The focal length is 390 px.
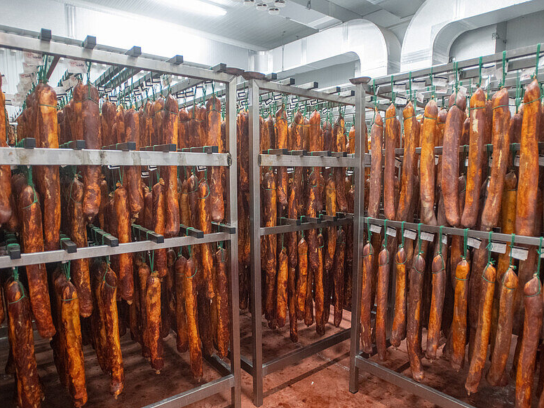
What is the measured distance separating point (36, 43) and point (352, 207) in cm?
333

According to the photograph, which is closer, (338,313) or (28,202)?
(28,202)

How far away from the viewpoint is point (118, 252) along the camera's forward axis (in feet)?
8.25

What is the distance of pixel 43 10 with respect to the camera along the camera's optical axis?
6.30 metres

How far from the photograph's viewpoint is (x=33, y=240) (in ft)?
7.60

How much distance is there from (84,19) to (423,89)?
232 inches

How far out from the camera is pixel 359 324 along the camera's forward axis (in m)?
3.30

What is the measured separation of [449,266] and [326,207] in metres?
1.46

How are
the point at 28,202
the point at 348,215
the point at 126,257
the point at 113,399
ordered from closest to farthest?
1. the point at 28,202
2. the point at 126,257
3. the point at 113,399
4. the point at 348,215

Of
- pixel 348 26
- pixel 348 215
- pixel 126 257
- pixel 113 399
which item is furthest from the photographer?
pixel 348 26

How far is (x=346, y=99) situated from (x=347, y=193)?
1037 millimetres

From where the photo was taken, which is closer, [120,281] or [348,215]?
[120,281]

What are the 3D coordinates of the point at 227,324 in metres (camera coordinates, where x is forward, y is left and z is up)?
(3.17, 0.36, -0.99)

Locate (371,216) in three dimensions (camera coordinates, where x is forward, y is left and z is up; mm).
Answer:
(3130, -811, -108)

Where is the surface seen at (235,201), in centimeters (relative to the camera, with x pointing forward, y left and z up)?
(305, 28, 2)

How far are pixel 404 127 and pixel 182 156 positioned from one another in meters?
1.62

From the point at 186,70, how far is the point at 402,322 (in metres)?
2.40

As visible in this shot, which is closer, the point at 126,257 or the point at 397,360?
the point at 126,257

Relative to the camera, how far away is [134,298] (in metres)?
3.22

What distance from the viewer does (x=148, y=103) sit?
3.21 metres

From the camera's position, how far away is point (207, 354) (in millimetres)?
3472

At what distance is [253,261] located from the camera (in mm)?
3194

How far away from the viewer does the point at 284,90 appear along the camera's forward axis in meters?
3.23
